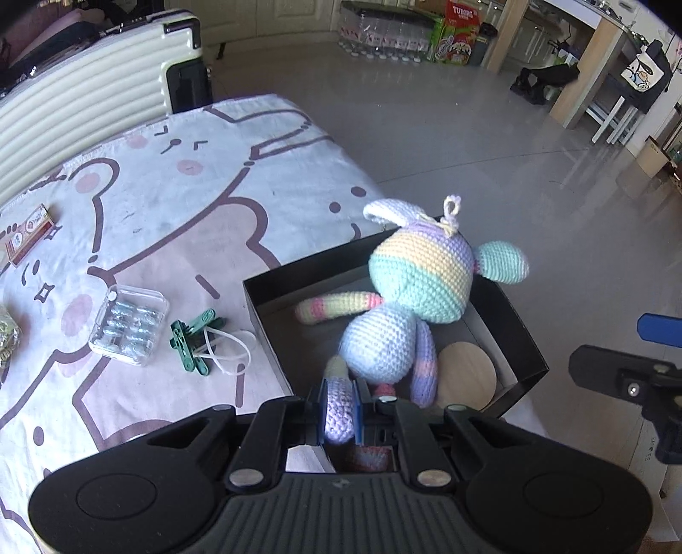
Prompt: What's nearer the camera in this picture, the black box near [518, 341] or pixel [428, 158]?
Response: The black box near [518, 341]

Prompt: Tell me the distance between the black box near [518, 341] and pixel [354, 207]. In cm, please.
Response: About 23.1 centimeters

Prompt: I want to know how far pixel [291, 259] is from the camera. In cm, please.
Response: About 31.2 centimeters

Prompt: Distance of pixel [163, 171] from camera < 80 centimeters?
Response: Yes

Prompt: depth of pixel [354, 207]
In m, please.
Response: About 0.359 meters

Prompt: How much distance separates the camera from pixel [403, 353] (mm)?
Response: About 225 millimeters

